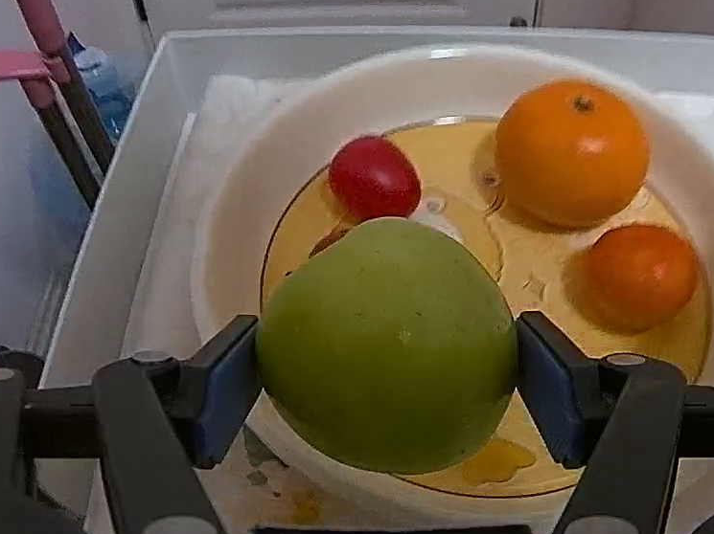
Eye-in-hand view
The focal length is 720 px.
(1) Does the width of the green apple exceed 3cm?
Solution: Yes.
(2) which one closer to camera, the bowl or the green apple?
Solution: The green apple.
